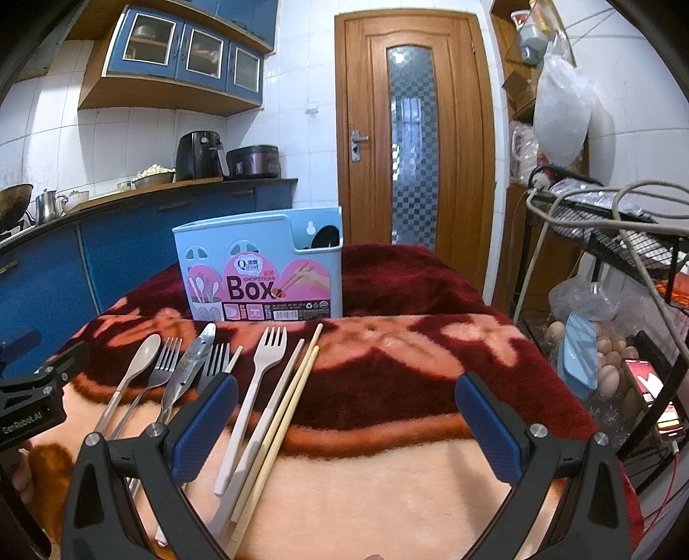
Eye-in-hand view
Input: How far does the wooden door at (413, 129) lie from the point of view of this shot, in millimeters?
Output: The camera is 1171 mm from the wooden door at (413, 129).
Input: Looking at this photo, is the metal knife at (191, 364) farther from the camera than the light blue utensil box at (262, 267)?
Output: nope
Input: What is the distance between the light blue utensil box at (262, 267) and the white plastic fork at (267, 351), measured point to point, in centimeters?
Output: Around 8.5 cm.
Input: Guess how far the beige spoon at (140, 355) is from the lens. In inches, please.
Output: Its depth is about 7.5 in.
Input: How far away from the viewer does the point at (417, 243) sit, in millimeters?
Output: It's 1429 mm away.
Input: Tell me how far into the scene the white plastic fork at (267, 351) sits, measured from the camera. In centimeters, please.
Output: That's 21.9 cm.
